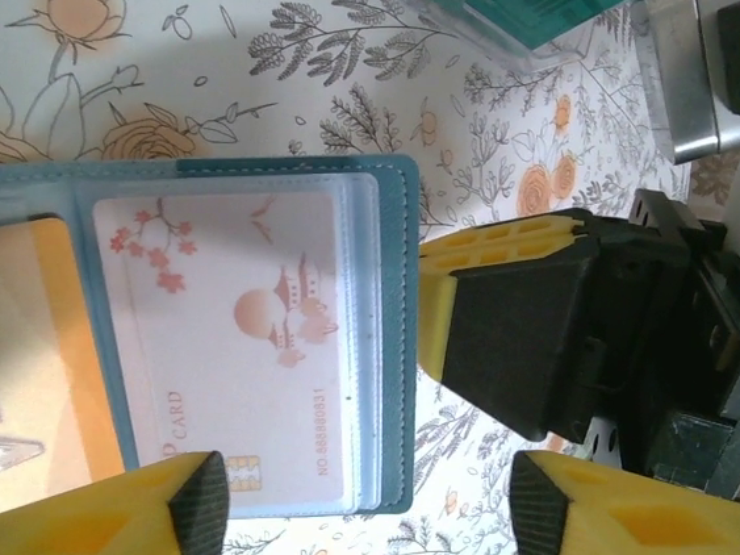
1. Before approaching the pale card near column 238, row 353, how far must I move horizontally and vertically to be lined up?
left by 3.1 centimeters; up by 0.3 centimeters
2. Before approaching the orange card near column 13, row 353, how far must I move horizontally and vertically to be lined up?
left by 7.6 centimeters; up by 1.2 centimeters
3. Would moving the gripper 4.6 centimeters in its pointing direction leave it still before the orange card near column 13, row 353? Yes or no?
no
